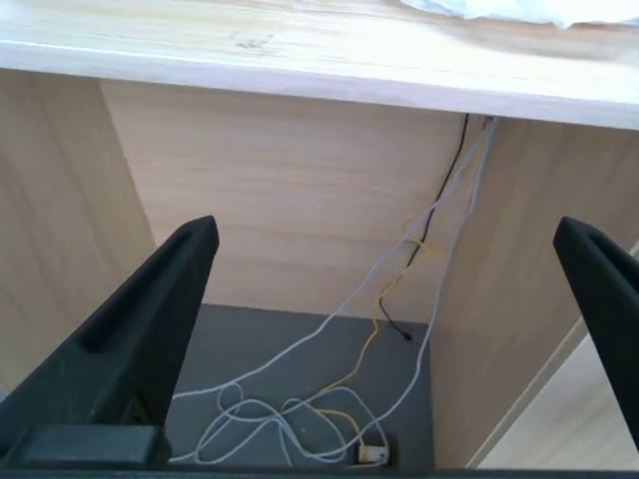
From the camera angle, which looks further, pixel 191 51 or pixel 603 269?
pixel 191 51

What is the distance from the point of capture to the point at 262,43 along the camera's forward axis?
0.298m

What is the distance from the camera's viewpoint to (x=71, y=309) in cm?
82.8

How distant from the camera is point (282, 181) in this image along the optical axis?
36.46 inches

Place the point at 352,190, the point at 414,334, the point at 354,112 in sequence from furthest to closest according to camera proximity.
1. the point at 414,334
2. the point at 352,190
3. the point at 354,112

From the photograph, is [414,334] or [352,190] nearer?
[352,190]

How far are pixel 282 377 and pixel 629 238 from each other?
2.938 feet

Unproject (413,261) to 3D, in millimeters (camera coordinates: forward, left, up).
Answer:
(1037, -224, -53)

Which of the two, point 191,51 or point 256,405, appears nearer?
point 191,51

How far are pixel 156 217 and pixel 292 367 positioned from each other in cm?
49.3

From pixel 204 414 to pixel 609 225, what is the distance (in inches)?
38.05

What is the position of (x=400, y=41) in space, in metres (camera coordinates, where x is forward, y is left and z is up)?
(0.302, -0.056, 0.136)

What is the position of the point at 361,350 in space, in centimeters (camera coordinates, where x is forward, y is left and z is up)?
(115.0, -11.0, -29.3)

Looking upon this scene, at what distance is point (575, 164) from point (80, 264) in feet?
2.685

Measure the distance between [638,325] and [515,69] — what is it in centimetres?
24.0

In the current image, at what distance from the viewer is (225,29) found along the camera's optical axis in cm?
30.6

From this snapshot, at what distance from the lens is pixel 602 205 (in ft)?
1.399

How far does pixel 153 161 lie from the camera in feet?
3.086

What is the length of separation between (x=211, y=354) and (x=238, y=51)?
3.219ft

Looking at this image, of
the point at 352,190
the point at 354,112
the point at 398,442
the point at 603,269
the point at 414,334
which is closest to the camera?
the point at 603,269

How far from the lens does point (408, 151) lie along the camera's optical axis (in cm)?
82.9

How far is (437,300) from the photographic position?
3.604 ft

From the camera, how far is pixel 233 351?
3.788ft
